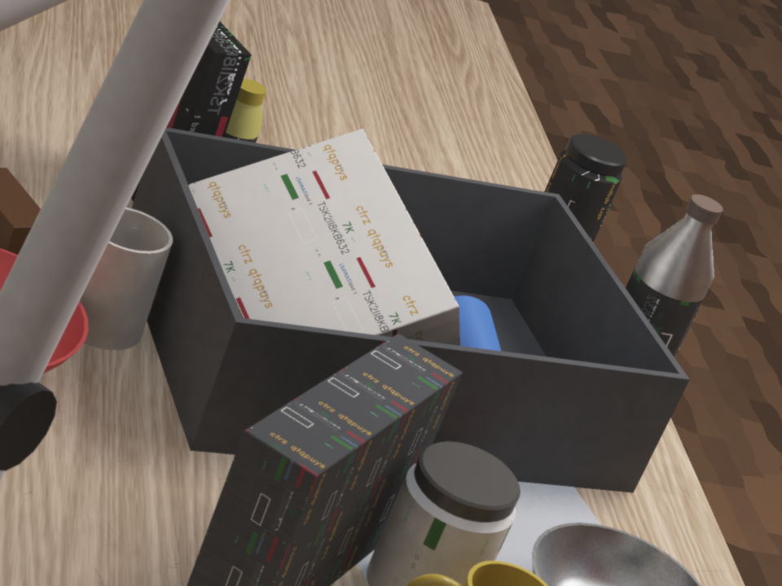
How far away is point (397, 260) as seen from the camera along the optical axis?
1.516m

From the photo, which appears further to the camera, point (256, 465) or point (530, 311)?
point (530, 311)

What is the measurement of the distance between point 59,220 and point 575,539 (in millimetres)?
576

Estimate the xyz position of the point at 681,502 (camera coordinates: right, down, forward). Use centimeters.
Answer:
(24.9, 18.0, 162.9)

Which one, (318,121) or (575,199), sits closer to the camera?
(575,199)

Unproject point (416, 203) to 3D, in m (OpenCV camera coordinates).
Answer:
(0.024, -0.083, 1.745)

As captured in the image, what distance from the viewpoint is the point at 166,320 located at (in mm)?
1540

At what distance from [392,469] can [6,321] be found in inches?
14.63

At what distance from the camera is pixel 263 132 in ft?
6.509

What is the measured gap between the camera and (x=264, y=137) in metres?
1.973

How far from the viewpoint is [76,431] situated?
4.658ft

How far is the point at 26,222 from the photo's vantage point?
5.135 feet

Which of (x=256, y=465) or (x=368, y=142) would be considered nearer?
(x=256, y=465)

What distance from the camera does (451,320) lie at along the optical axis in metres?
1.495

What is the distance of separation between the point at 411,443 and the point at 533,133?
3.094 feet

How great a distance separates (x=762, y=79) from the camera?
505.0 cm

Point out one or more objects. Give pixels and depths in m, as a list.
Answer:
- mug (125, 282): 1.498 m

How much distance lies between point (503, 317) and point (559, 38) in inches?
120.34
